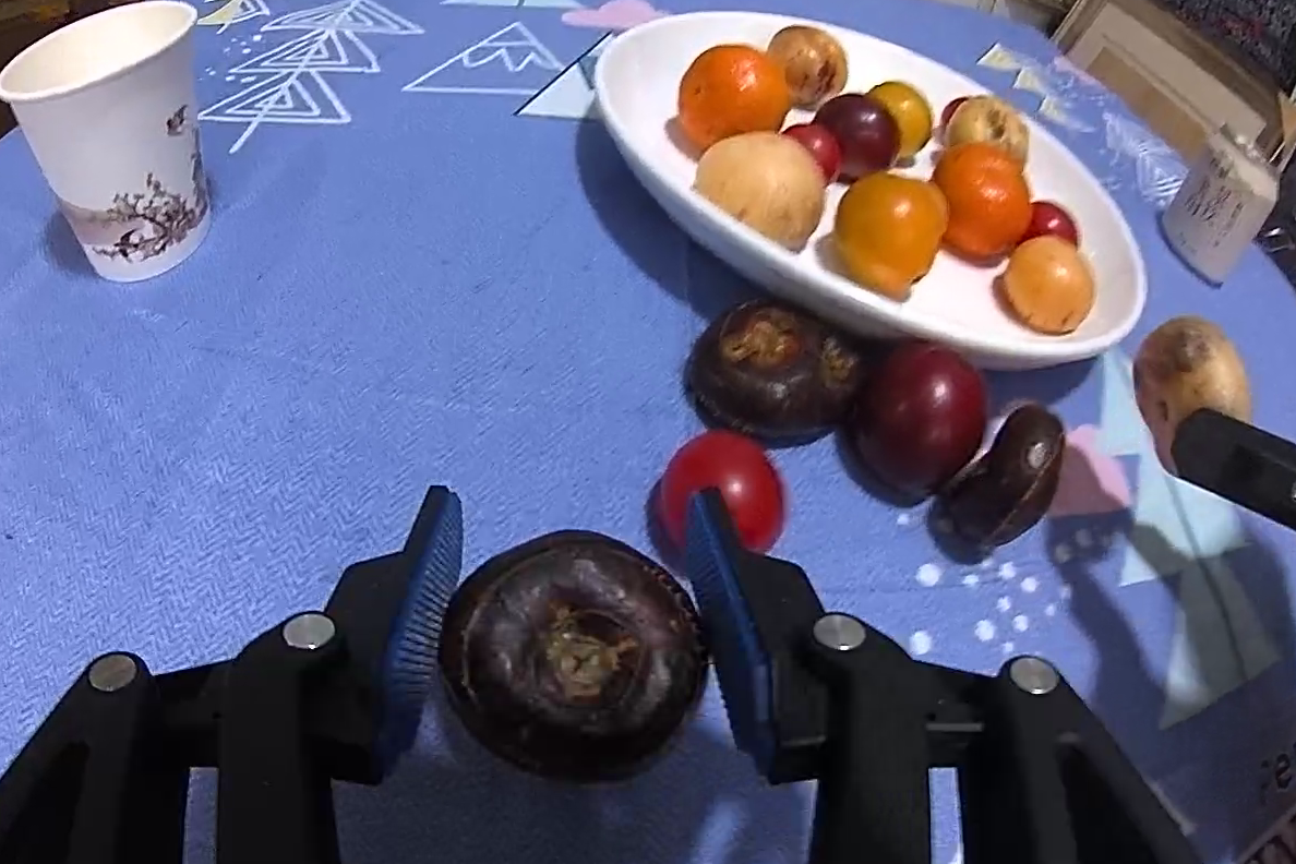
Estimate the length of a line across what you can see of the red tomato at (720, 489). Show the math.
Physical size ~ 2.8 cm
Opposite edges: (659, 487), (784, 492)
Size in the image = sqrt((784 - 659)**2 + (492 - 487)**2) = 125 px
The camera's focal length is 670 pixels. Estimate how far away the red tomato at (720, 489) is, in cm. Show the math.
Depth = focal length * physical size / size in the image = 670 * 2.8 / 125 = 15.0 cm
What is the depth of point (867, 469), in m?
0.18
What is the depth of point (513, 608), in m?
0.10
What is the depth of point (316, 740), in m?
0.06
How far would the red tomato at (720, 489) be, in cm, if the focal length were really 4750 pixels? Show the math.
Depth = focal length * physical size / size in the image = 4750 * 2.8 / 125 = 106.4 cm
